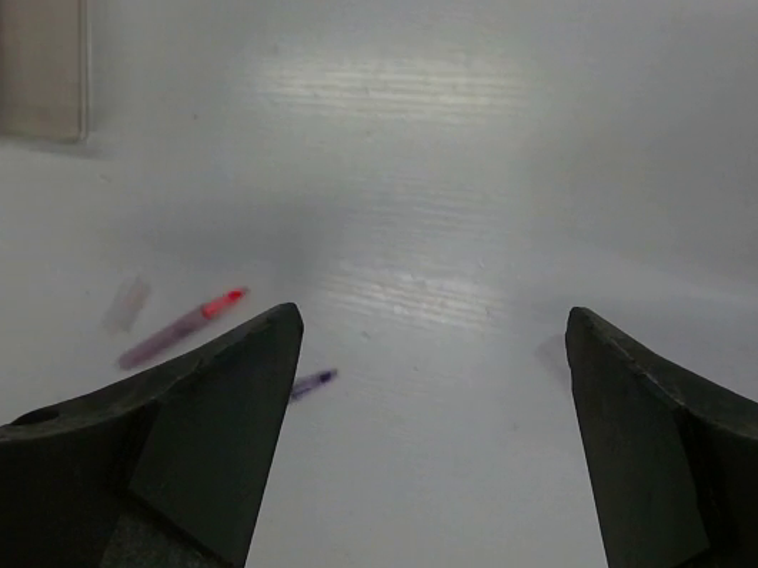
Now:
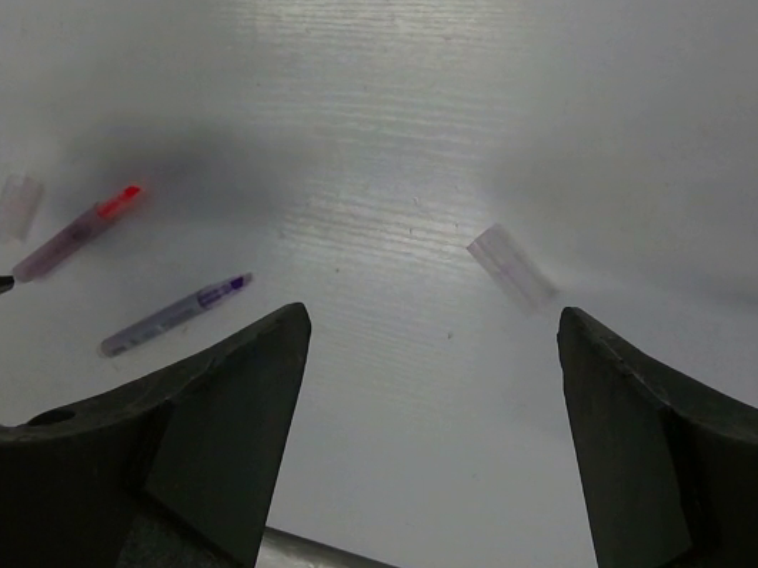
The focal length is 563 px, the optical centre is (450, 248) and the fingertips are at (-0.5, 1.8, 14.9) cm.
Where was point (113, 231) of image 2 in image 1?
[211, 327]
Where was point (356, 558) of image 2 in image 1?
out of view
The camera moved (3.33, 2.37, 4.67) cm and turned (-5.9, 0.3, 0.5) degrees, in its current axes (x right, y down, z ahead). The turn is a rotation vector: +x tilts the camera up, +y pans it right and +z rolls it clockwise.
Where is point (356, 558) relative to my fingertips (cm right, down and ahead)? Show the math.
Match in image 1: out of view, so can't triangulate
Depth ~ 30.1 cm
Right of the camera ~ -5.1 cm
Down from the camera ~ 16.8 cm
Offset = (right, down, depth) - fingertips = (-5.1, 16.8, 30.1) - (-0.5, 1.8, 14.9) = (-4.6, 15.0, 15.2) cm
Between the fingers? no
